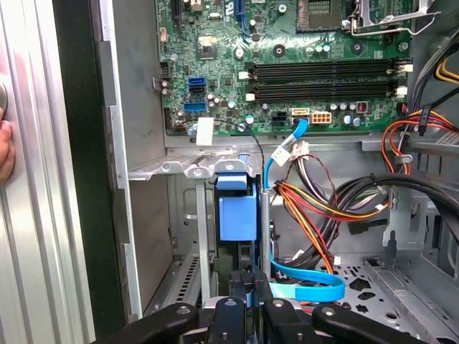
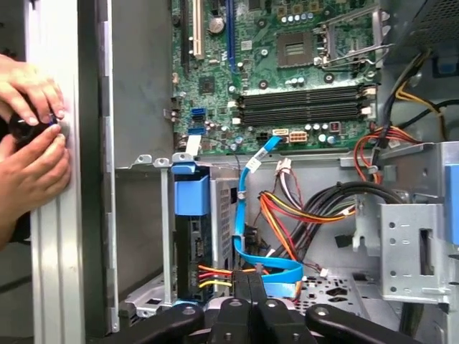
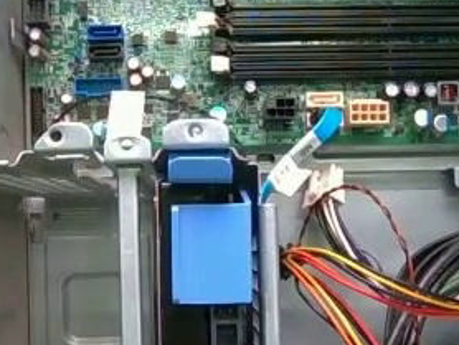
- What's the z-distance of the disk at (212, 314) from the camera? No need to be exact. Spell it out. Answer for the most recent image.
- seventeen centimetres
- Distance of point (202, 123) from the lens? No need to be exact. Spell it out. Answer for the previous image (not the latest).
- thirty-six centimetres
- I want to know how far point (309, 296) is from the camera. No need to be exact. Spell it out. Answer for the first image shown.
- sixteen centimetres
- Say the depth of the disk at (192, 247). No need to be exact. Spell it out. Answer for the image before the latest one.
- twenty-two centimetres
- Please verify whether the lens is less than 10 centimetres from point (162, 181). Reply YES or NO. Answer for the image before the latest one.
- NO
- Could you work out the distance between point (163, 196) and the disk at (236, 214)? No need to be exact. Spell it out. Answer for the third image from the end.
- sixteen centimetres
